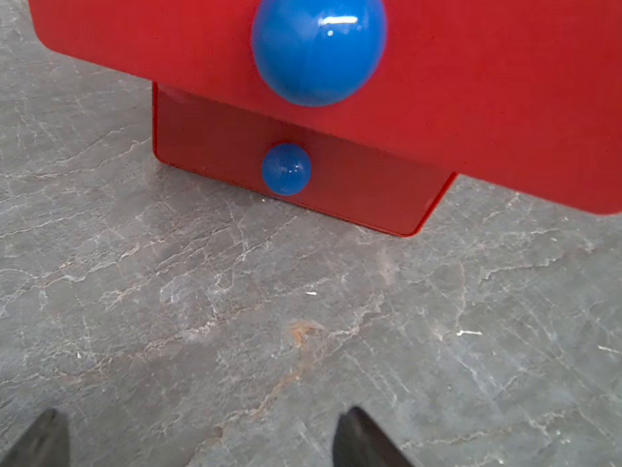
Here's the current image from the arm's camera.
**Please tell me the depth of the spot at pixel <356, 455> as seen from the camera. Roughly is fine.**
9cm

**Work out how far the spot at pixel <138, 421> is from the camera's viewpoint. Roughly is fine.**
22cm

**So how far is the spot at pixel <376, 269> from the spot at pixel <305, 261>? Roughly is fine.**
5cm

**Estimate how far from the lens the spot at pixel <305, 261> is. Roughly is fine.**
30cm

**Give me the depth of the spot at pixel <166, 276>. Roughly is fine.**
27cm

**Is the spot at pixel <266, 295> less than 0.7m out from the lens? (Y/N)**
Y

